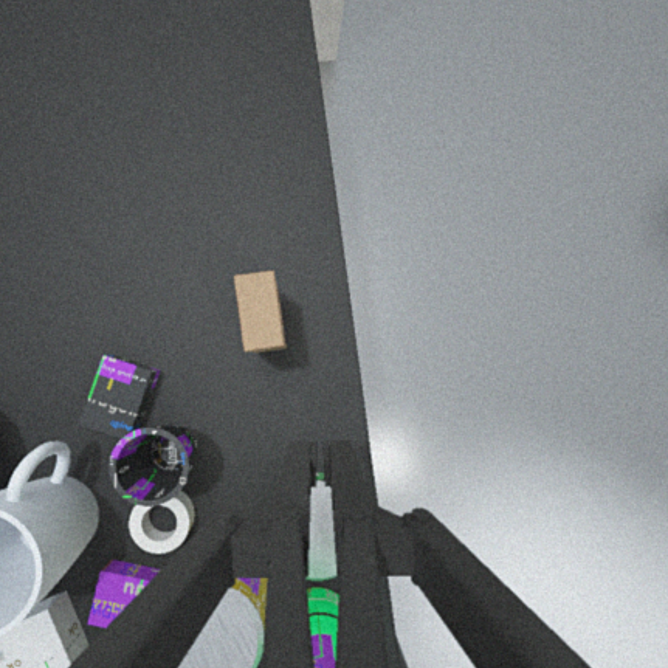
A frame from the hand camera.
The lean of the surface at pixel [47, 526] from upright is 3 degrees.
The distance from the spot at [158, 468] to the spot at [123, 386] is 8cm.
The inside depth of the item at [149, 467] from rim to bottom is 7cm.
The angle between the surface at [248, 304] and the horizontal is 0 degrees.
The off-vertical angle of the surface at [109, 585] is 90 degrees.
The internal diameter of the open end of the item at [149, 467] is 5cm.
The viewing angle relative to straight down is 7 degrees.
